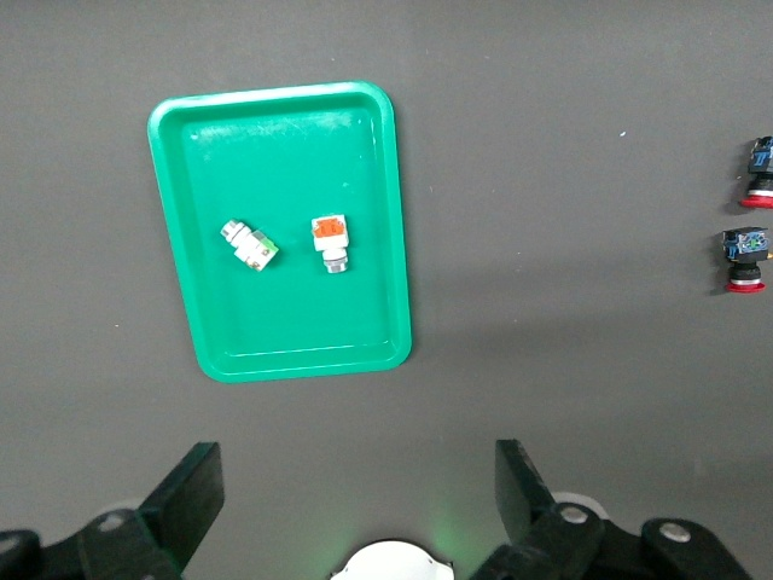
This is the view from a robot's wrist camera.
side shift to align with the green tray at [272, 160]	left: 12.5 centimeters
camera range to the green tray at [272, 160]	53.3 centimeters
the green tray at [272, 160] offset above or below gripper aim (wrist camera)	up: 18.3 centimeters
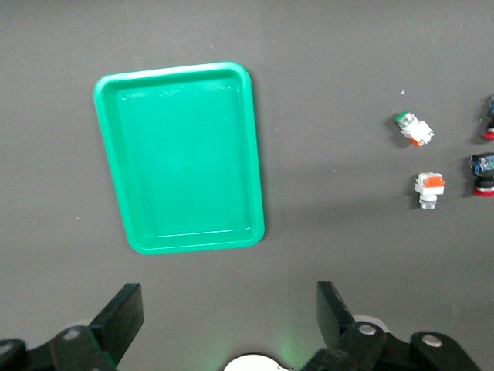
side shift to align with the green tray at [177, 125]	left: 11.8 centimeters
camera range to the green tray at [177, 125]	53.5 centimeters
the green tray at [177, 125] offset above or below gripper aim (wrist camera)	up: 14.2 centimeters
